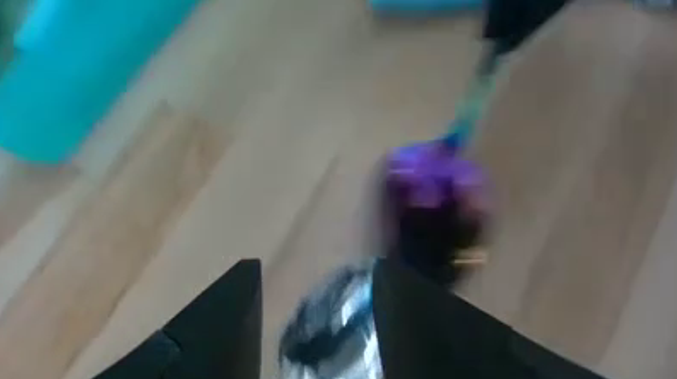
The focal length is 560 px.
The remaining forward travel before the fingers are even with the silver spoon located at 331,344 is eight centimetres.
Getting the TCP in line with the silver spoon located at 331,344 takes one centimetre to the right and eight centimetres down.
